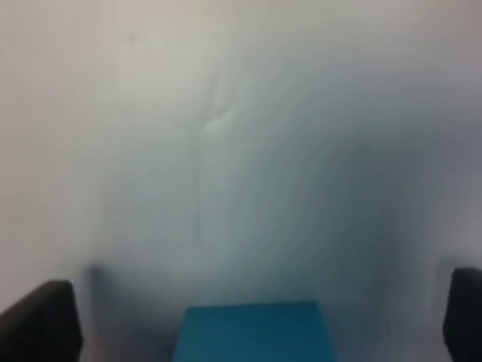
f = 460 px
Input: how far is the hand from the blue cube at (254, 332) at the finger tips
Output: Around 0.010 m to the blue cube at (254, 332).
